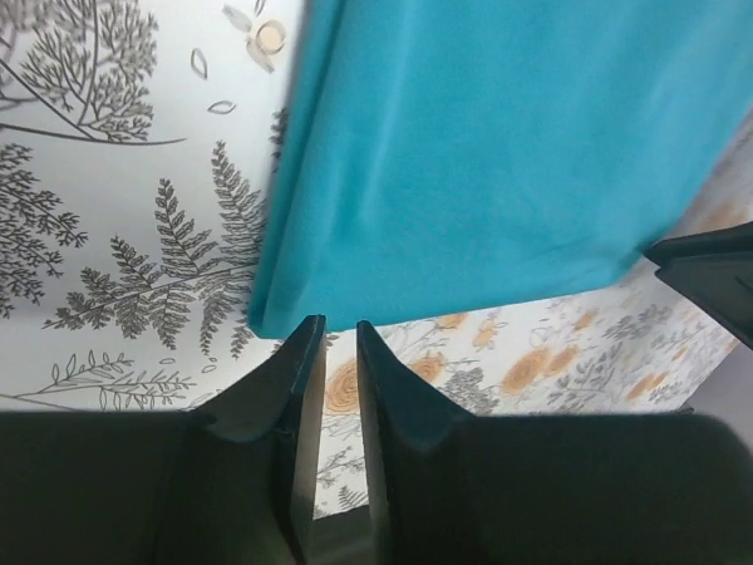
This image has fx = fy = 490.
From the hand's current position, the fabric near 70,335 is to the left.
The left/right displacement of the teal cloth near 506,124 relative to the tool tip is 0.060 m right.
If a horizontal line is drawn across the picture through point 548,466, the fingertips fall above it.
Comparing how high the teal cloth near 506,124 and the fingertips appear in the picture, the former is higher.
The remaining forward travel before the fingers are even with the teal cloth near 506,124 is 0.070 m.
